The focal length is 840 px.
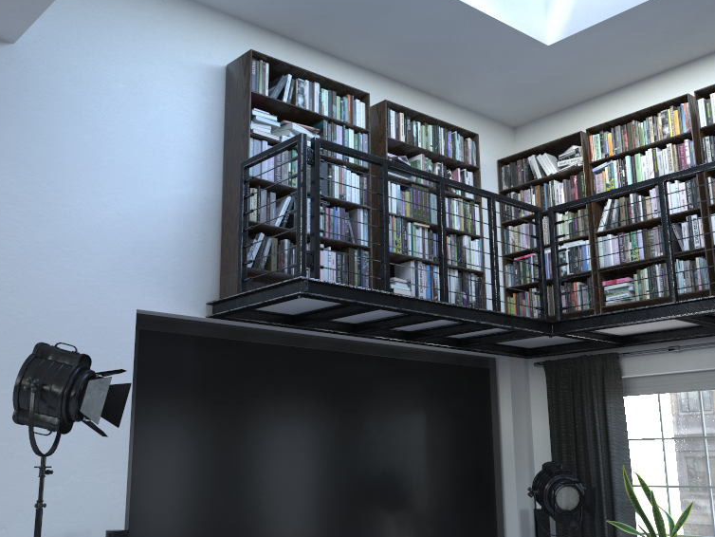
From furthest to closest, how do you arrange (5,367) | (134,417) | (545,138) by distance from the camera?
(545,138) → (134,417) → (5,367)

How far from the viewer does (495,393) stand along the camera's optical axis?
6997mm

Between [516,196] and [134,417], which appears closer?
[134,417]

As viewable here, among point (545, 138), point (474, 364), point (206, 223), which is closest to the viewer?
point (206, 223)

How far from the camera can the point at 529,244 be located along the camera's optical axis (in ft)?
23.1

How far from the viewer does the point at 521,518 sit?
6754 millimetres

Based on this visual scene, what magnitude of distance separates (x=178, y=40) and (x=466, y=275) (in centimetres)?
272

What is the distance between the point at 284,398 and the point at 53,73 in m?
2.47

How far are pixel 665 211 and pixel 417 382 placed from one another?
2.19 metres

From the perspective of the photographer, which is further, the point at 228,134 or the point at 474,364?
the point at 474,364

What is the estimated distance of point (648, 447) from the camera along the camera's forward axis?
6.42 metres

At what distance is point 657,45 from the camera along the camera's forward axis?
20.3ft

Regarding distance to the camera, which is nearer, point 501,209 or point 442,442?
point 442,442

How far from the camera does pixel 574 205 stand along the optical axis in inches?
234

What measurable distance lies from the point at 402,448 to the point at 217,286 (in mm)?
1957

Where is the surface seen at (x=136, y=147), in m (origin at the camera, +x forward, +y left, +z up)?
(5.02, 1.34, 0.73)

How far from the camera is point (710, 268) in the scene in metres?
5.84

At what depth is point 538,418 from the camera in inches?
277

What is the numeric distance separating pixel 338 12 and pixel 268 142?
3.49 feet

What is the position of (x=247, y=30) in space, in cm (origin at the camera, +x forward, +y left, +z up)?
(577, 76, 164)

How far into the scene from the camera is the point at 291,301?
5047 millimetres

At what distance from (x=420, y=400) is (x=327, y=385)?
92 cm

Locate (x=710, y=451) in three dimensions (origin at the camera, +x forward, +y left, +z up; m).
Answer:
(6.06, -2.51, -1.30)
